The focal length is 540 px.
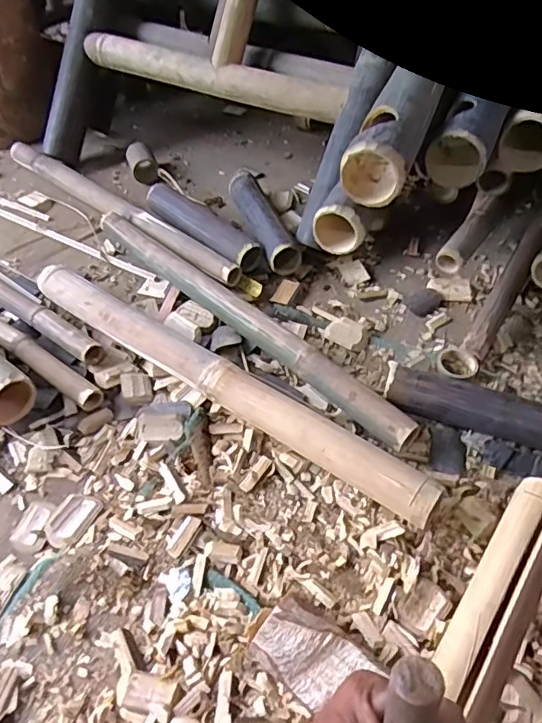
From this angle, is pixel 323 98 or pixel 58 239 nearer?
pixel 323 98

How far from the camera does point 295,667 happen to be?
18.91 inches

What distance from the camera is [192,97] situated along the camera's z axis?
1295 millimetres

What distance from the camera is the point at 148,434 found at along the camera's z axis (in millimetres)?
692

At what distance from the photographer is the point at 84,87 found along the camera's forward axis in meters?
1.068

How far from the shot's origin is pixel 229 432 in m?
0.694

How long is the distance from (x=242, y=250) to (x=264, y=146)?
0.415m

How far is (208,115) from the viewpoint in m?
1.236

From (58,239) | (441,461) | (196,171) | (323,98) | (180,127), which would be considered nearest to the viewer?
(441,461)

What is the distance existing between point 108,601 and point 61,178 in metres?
0.833

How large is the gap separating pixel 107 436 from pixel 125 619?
22.9 centimetres

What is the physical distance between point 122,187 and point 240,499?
0.712 metres

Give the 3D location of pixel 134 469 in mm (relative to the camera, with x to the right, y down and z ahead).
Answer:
(-171, 136, 672)

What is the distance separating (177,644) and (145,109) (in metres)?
1.157

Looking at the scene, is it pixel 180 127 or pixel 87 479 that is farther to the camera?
pixel 180 127

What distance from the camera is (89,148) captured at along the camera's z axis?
113.3 centimetres

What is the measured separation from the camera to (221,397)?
0.682 m

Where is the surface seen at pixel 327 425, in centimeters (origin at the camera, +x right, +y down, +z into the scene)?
(6.6, 7.5, 62.8)

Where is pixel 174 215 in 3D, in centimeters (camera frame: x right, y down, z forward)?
(-16.7, -25.3, 93.0)

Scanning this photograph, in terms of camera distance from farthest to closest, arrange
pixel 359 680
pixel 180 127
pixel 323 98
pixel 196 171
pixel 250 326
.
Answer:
pixel 180 127 → pixel 196 171 → pixel 323 98 → pixel 250 326 → pixel 359 680

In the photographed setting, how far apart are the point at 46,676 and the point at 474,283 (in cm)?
76.2

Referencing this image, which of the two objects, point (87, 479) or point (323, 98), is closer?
point (87, 479)

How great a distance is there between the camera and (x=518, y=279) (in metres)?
0.756
